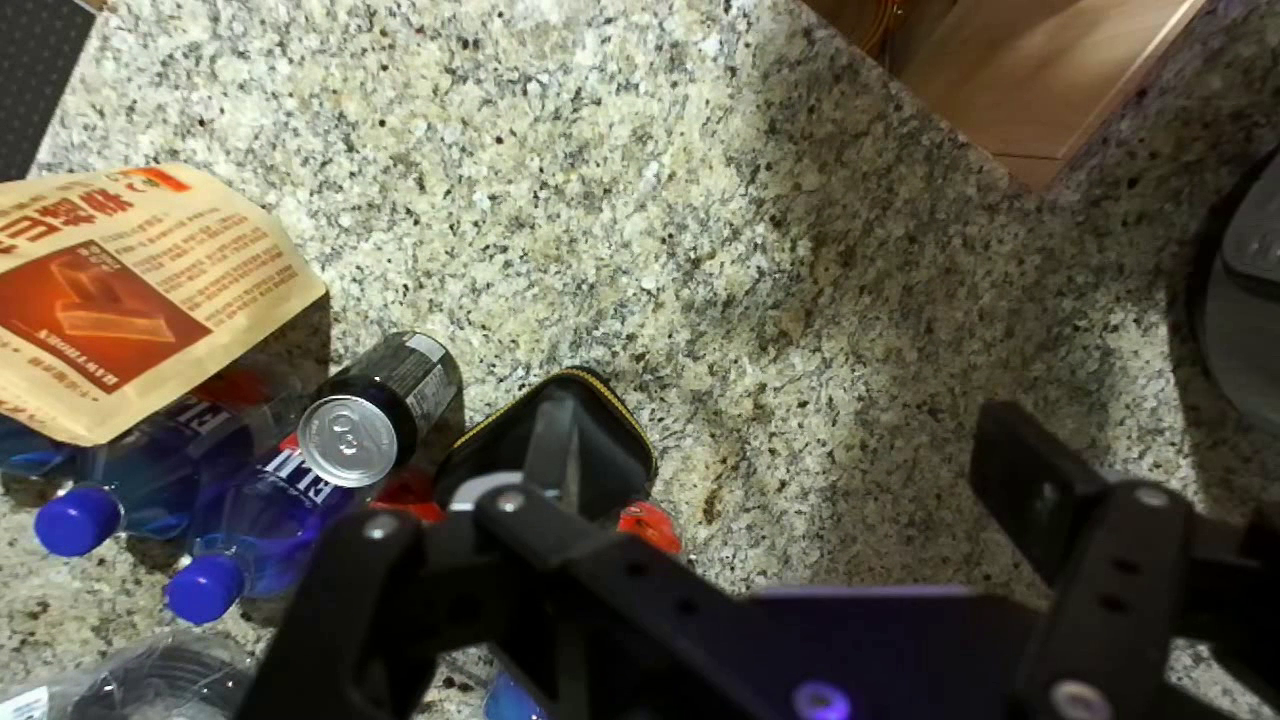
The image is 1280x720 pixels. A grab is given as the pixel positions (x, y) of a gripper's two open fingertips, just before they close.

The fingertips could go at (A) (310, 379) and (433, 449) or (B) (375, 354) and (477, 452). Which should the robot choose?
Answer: A

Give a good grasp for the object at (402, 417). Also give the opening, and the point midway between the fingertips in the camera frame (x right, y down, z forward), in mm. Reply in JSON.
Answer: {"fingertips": [[312, 366], [428, 466]], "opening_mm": 87, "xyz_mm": [-160, 33, 429]}

